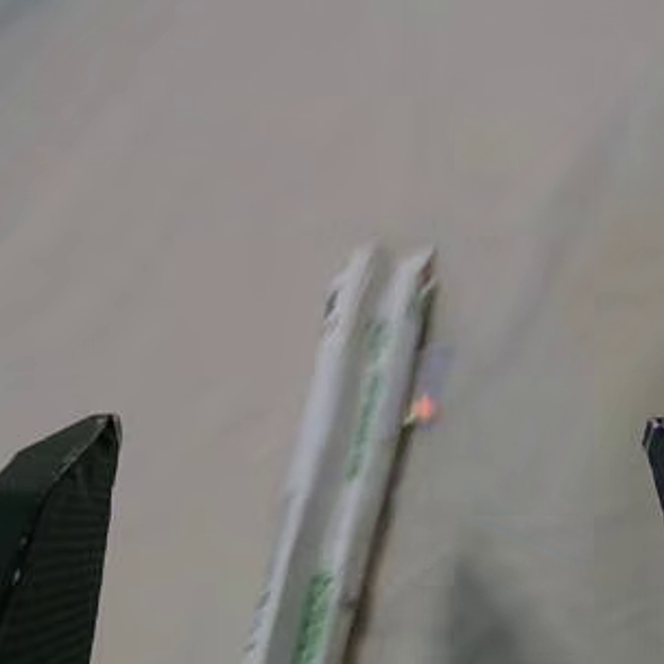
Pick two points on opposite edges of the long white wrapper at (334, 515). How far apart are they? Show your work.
Physical span ≈ 2.4 cm
Endpoints: (284, 504), (378, 526)
Span in the image = √((378 - 284)² + (526 - 504)²) = 97 px
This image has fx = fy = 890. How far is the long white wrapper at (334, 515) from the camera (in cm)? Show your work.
Distance = focal length × physical span / span in the image = 890 × 2.4 / 97 = 22.0 cm
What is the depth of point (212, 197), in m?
0.372
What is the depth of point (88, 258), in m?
0.426
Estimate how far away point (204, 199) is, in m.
0.376
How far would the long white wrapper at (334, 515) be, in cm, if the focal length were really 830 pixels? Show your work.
Distance = focal length × physical span / span in the image = 830 × 2.4 / 97 = 20.5 cm
